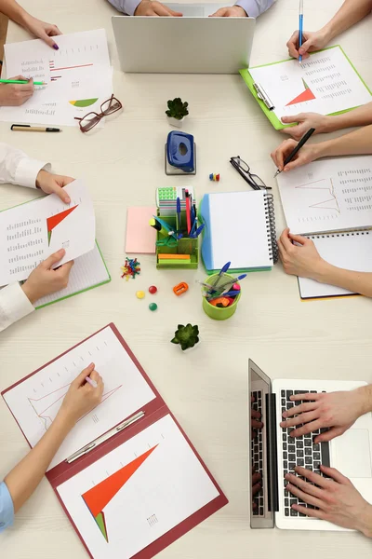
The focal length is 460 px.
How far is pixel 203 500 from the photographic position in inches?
34.4

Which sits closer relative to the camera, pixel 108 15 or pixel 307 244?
pixel 307 244

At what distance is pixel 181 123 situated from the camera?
1206 mm

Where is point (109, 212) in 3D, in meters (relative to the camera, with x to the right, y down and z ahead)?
(-0.19, -0.16, 1.12)

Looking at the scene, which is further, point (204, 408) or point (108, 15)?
point (108, 15)

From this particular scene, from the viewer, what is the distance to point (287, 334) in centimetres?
100

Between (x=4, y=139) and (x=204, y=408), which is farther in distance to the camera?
(x=4, y=139)

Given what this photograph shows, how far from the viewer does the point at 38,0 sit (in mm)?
1364

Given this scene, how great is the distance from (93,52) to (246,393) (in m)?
1.02

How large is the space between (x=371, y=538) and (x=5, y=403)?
0.76 meters

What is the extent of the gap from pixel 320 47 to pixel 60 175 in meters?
0.81

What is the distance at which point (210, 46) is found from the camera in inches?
46.8

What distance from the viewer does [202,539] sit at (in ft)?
2.80

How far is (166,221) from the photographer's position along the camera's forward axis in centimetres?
101

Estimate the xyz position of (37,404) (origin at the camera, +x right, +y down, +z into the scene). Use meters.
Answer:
(-0.31, 0.26, 0.94)

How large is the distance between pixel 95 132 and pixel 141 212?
275mm

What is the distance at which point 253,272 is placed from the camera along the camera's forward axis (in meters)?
1.06

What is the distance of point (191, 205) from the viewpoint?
987 mm

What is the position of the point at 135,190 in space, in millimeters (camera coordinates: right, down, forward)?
(-126, -221, 1138)

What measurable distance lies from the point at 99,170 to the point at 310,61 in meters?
0.67

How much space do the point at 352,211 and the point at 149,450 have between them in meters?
0.72
